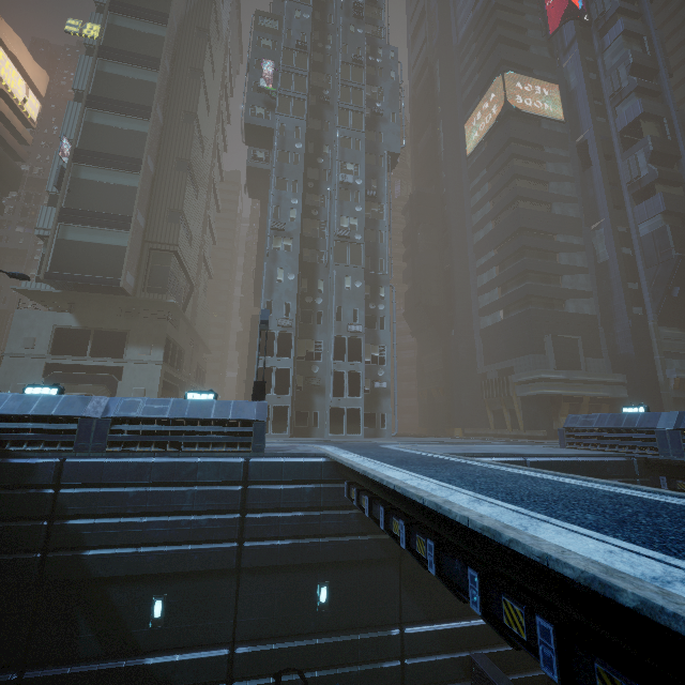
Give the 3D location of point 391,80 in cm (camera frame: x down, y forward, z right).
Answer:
(-3008, 3938, 560)

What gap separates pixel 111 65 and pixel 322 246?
27.4m

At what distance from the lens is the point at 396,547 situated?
1316cm

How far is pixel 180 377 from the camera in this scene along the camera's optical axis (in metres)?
37.9

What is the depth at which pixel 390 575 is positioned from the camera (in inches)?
515

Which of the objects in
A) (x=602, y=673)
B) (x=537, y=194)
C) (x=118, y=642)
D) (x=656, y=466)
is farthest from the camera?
(x=537, y=194)

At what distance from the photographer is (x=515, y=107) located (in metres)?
42.0

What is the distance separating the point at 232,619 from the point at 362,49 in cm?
4914

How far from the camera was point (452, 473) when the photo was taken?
8.39m

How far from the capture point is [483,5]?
1918 inches

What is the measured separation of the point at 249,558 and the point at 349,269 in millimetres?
24151

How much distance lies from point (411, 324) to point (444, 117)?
31.8 metres

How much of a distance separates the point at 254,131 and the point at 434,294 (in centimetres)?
2896

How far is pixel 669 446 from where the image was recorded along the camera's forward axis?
1521cm

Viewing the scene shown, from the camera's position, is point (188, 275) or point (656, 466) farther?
point (188, 275)

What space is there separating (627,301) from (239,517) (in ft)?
137

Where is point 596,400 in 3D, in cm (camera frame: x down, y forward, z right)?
(577, 3391, 2516)

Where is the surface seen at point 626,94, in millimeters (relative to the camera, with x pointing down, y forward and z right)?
(-28689, 39656, 32902)

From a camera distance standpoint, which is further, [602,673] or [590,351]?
[590,351]

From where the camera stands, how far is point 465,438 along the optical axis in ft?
117

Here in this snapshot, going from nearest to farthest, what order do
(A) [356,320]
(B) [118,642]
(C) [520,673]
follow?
1. (B) [118,642]
2. (C) [520,673]
3. (A) [356,320]

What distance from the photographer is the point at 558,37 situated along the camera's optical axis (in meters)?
46.7

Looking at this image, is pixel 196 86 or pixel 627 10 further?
pixel 627 10
